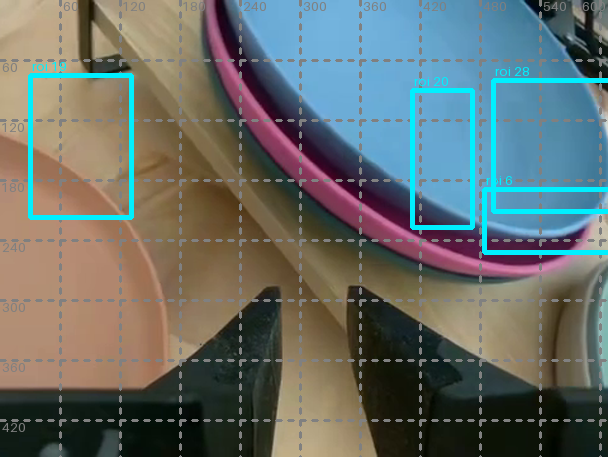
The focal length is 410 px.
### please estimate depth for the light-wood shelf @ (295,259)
around 16.7 centimeters

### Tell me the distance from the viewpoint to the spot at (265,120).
around 12.9 centimeters

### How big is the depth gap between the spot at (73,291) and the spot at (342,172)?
around 3.0 centimeters

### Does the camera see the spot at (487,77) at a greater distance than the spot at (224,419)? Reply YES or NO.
YES

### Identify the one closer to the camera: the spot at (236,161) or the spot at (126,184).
the spot at (236,161)

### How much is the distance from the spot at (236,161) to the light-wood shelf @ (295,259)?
around 4.7 centimeters

